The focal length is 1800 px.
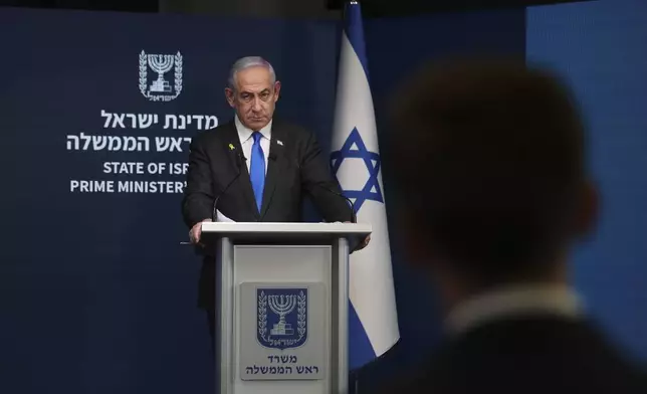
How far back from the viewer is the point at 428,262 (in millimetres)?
1318

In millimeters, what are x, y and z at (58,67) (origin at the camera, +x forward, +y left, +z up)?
(10148, 1493, 728)

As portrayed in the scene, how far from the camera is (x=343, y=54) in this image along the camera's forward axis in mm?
10102

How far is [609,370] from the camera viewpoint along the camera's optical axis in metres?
1.17

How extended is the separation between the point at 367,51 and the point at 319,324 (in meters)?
4.96

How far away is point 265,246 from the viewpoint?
598cm

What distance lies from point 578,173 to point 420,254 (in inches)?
5.7

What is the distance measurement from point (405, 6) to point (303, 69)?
5.12ft

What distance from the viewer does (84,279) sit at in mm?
10023

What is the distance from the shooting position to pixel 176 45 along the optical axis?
10.3m

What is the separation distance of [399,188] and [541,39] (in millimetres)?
8680

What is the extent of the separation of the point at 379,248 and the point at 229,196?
225 centimetres

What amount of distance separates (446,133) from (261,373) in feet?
15.3

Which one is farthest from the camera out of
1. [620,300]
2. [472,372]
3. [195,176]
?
[620,300]

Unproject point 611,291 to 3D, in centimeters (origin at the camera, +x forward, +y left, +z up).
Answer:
(962, -154, -51)

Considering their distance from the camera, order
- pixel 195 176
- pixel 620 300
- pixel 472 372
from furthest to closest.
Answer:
pixel 620 300 → pixel 195 176 → pixel 472 372

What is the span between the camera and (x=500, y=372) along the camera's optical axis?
119 cm

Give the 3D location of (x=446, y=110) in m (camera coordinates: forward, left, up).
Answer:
(1.32, -0.09, 0.06)

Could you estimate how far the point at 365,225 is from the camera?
19.2 feet

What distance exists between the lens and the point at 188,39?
33.8ft

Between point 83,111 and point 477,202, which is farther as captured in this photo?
point 83,111

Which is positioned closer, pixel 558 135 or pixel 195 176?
pixel 558 135

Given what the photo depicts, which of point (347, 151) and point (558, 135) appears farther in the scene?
point (347, 151)
